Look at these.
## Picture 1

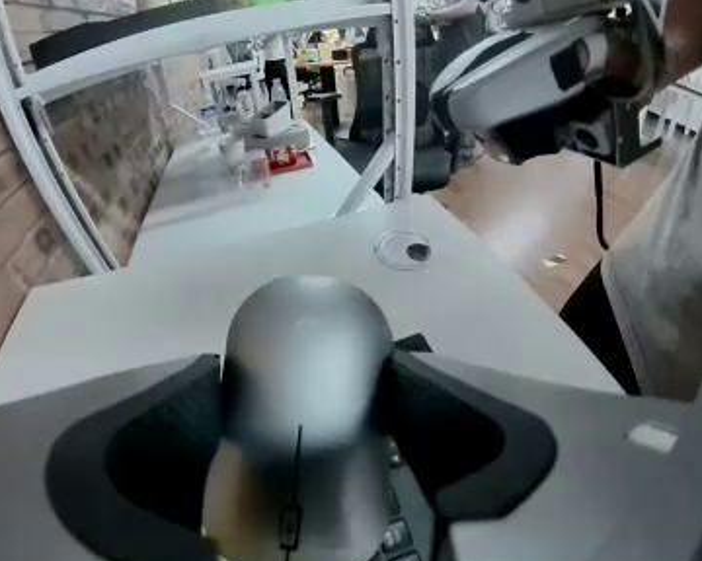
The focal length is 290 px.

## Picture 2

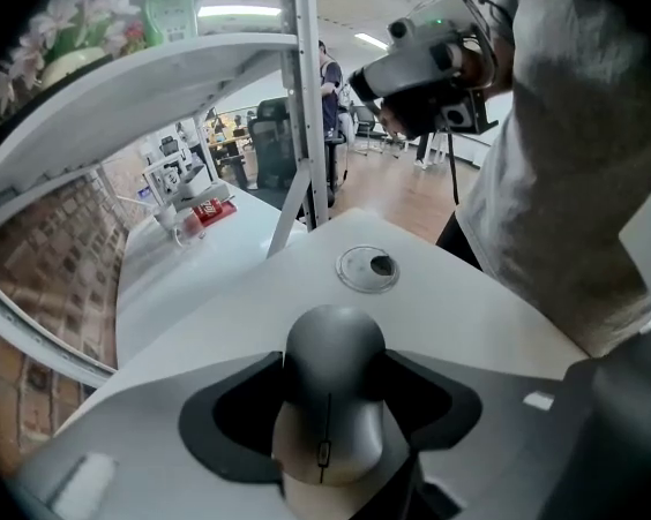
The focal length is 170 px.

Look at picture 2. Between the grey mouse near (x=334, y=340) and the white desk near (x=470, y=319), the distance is five inches.
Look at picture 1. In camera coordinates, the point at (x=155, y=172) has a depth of thirty-three inches.
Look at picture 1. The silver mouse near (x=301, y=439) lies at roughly four inches from the camera.
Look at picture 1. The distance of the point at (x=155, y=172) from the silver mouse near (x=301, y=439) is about forty-three inches.
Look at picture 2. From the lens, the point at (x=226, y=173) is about eighty-seven inches away.
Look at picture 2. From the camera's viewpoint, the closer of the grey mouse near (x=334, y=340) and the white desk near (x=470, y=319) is the grey mouse.
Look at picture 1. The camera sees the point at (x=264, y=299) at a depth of five inches.
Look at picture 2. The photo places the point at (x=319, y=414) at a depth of three inches.
